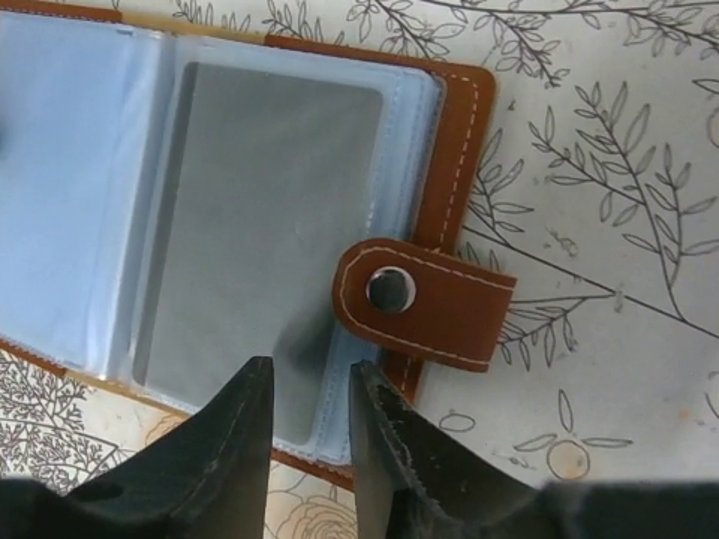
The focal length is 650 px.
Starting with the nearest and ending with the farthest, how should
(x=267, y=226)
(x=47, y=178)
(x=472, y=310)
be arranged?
(x=472, y=310) < (x=267, y=226) < (x=47, y=178)

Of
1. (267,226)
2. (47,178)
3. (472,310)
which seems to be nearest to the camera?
(472,310)

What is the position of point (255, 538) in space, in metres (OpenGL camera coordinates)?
(-0.017, -0.045, -0.105)

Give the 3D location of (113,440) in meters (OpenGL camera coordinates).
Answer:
(-0.074, -0.051, -0.186)

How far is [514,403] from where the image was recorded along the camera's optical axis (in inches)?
5.87

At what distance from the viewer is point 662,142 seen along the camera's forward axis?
5.41 inches

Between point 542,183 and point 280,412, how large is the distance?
0.080 m

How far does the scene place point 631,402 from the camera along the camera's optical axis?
14.2 cm

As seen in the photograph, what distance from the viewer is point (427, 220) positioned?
14.5cm

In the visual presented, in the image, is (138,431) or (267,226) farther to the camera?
(138,431)

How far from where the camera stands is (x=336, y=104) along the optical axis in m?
0.147

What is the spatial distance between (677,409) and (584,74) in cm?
7.3

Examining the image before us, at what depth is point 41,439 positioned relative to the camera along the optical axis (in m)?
0.196

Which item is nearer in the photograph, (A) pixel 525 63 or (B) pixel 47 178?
(A) pixel 525 63

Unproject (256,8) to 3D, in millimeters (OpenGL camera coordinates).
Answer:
(-26, 66, -165)

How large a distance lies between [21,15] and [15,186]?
48 millimetres

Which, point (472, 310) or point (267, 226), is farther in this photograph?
point (267, 226)

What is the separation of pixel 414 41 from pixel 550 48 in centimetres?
3.0

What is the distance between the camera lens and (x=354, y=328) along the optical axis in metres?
0.129

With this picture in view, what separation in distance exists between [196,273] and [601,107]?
100 mm

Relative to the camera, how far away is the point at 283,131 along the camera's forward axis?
0.494ft

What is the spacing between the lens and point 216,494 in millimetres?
71

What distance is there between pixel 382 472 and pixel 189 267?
9.5 centimetres
